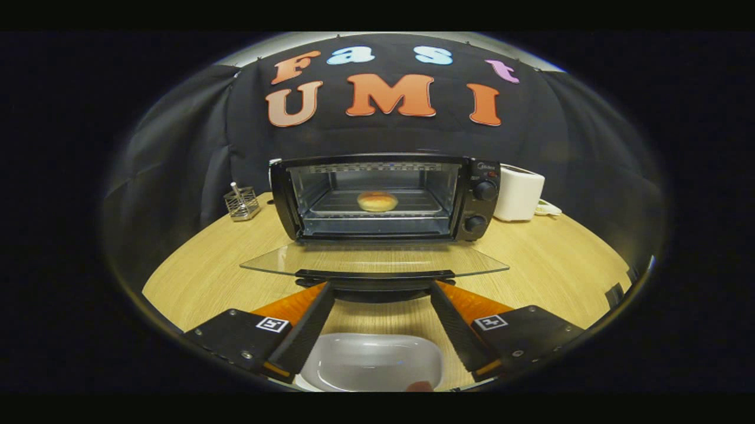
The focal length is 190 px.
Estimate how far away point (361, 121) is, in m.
0.76
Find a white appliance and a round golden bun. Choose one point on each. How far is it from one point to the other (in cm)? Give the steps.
White appliance: at (519, 193), depth ≈ 36.5 cm
Round golden bun: at (377, 202), depth ≈ 32.3 cm
Gap across the image ≈ 33.9 cm
Depth gap = 36.5 − 32.3 = 4.2 cm
Distance = √(gap across the image² + depth gap²) = √(33.9² + 4.2²) = 34.2 cm
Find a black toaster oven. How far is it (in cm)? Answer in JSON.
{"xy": [481, 172], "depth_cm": 24.2}
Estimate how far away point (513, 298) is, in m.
0.19
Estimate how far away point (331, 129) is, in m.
0.77
